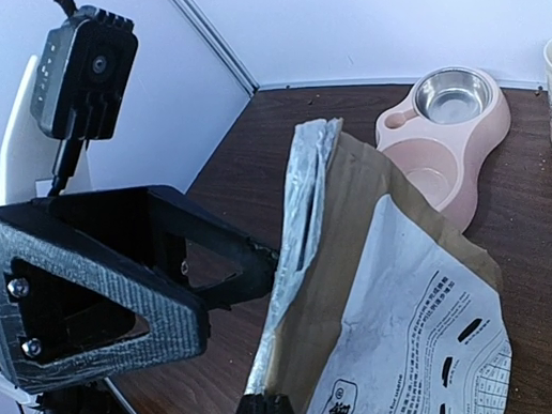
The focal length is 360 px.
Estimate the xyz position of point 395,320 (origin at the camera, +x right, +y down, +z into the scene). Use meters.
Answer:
(0.053, 0.050, 0.150)

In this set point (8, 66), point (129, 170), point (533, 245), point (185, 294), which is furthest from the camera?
point (129, 170)

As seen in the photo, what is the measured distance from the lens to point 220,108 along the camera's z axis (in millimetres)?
859

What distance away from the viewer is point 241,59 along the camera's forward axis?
0.833m

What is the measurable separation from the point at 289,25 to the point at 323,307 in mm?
670

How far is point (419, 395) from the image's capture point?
0.508 feet

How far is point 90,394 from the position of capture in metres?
0.483

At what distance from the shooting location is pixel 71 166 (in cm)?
14.0

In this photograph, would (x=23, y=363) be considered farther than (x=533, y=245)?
No

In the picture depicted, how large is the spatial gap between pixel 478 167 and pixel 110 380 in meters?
0.678

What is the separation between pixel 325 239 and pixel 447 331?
0.112 meters

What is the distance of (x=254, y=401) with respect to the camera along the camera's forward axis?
0.083m

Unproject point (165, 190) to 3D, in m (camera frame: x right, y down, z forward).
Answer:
(-0.053, -0.008, 0.170)

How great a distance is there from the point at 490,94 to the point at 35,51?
29.76 inches

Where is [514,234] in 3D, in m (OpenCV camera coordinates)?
(0.276, 0.031, 0.359)

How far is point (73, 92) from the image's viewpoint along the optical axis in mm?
121

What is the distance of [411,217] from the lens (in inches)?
5.99

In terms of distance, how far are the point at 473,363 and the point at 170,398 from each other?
434 mm

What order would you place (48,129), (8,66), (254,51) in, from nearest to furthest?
(48,129)
(8,66)
(254,51)

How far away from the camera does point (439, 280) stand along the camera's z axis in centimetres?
16.6

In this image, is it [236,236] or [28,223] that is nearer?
[28,223]

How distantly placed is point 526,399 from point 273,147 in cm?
58.0

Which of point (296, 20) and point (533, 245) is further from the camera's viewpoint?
point (296, 20)
